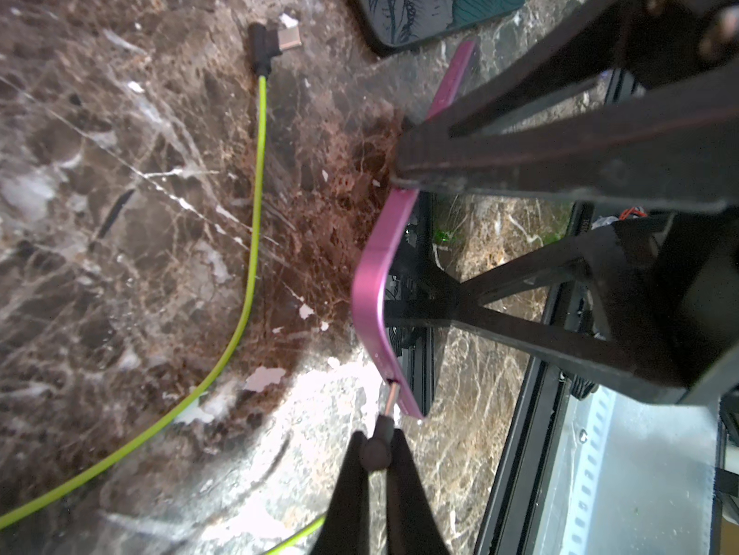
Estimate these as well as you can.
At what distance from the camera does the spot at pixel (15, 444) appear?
0.088 m.
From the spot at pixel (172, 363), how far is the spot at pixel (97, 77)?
0.088 m.
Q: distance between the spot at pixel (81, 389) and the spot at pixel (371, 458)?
0.087 m.
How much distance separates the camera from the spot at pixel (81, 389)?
0.095 m.
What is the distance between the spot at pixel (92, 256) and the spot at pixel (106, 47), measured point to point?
0.062 m.
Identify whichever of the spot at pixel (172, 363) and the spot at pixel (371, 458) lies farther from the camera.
The spot at pixel (172, 363).
